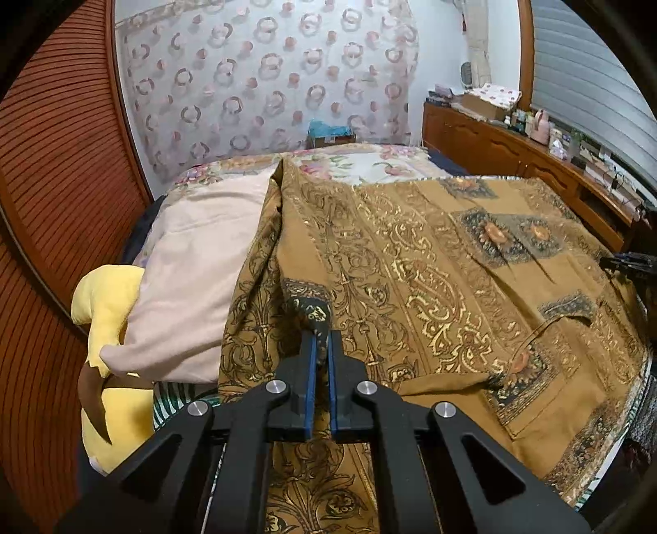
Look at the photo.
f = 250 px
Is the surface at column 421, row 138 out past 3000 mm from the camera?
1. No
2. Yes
1
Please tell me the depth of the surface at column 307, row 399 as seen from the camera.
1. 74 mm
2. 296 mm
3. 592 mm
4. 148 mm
1
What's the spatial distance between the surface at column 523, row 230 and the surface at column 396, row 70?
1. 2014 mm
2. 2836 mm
1
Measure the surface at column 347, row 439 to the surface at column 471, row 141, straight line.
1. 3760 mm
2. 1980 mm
2
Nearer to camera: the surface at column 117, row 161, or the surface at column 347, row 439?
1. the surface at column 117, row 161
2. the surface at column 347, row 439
2
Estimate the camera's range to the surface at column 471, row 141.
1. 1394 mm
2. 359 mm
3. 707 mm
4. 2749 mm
1
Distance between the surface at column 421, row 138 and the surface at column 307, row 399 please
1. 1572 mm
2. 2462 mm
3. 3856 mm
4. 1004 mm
2
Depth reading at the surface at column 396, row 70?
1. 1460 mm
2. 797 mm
1
